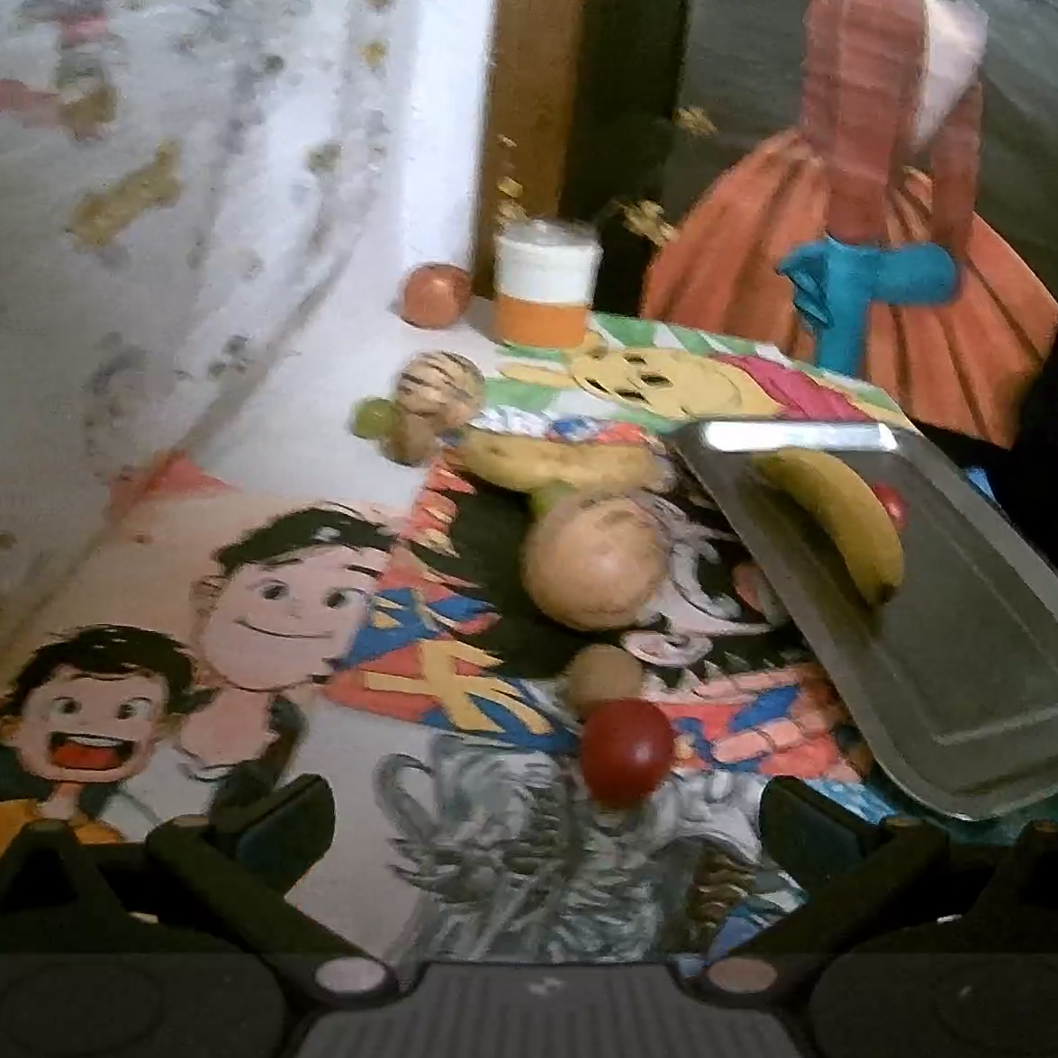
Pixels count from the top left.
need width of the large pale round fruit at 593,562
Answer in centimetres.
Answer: About 5.2 centimetres.
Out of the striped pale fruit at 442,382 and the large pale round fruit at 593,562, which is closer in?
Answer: Going with the large pale round fruit.
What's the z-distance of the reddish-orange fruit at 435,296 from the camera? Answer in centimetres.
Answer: I'd estimate 51.0 centimetres.
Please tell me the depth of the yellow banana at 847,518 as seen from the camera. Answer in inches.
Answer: Somewhere near 11.8 inches.
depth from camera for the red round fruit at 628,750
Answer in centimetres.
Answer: Its depth is about 18.6 centimetres.
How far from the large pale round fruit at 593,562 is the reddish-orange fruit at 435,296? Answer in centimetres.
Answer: 39.3 centimetres
